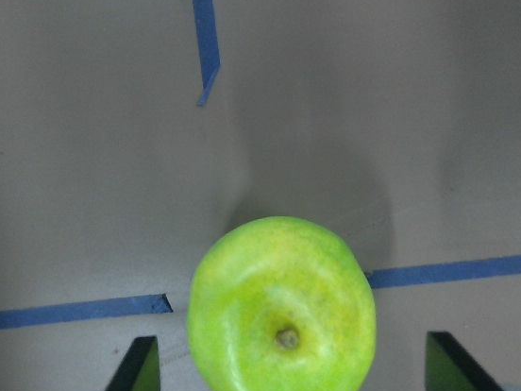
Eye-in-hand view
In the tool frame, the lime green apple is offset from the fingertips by 0.1 cm left, 0.3 cm up and 1.3 cm forward.
